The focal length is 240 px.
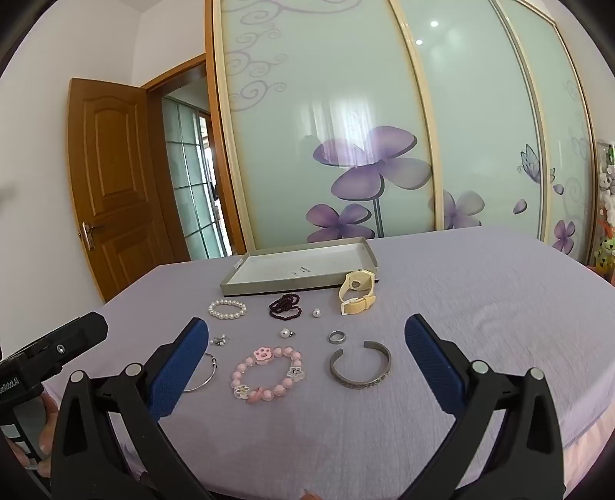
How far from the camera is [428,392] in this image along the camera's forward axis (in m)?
0.18

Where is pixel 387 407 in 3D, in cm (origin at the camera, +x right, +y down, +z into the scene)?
(7.4, 14.5, 17.4)

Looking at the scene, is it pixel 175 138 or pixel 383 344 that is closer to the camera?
pixel 383 344

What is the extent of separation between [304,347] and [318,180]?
74.9 centimetres

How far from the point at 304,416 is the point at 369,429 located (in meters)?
0.06

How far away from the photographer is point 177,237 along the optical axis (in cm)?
185.9

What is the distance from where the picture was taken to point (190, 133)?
2343mm

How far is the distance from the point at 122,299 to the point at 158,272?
0.590 ft

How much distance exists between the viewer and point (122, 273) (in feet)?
3.95

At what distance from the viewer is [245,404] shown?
0.20m

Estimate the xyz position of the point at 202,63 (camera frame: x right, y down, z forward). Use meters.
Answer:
(-0.821, -1.464, 1.296)

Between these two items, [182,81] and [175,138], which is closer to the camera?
[182,81]

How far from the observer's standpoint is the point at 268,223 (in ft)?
3.25

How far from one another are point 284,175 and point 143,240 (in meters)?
1.24

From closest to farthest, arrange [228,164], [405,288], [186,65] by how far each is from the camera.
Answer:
[405,288] < [228,164] < [186,65]

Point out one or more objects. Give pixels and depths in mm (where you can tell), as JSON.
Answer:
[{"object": "small ring", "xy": [335, 337]}, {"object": "dark bead strand", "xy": [285, 306]}, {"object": "pink bead bracelet", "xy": [267, 374]}, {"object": "grey tray", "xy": [269, 287], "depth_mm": 421}, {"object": "cream watch", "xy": [356, 294]}, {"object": "metal cuff", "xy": [360, 370], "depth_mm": 227}]

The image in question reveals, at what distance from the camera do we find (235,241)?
1005 mm

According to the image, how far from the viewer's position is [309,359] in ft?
0.85
